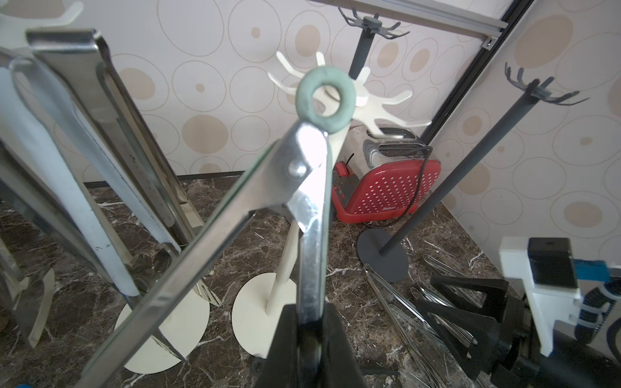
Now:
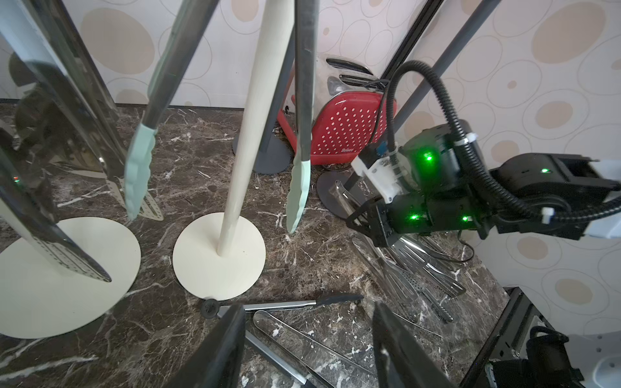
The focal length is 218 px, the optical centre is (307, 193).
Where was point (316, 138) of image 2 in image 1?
[356, 201]
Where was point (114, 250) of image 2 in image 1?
[192, 304]
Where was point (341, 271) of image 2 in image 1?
[378, 339]
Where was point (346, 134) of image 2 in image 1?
[386, 197]
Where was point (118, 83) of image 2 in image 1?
[201, 161]
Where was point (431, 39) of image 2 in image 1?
[482, 91]
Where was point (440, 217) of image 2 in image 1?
moved
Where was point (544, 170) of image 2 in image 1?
moved
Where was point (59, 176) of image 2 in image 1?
hidden
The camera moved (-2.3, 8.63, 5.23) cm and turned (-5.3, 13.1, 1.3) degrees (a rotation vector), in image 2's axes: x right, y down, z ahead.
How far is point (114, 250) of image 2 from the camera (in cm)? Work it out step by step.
Same point in image 1: (192, 304)
Lens distortion: small, but non-square pixels can throw off triangulation
Depth by eye ≈ 29.7 cm
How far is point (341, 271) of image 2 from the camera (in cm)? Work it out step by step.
Same point in image 1: (378, 339)
Lens distortion: small, but non-square pixels can throw off triangulation
Depth by eye ≈ 42.2 cm
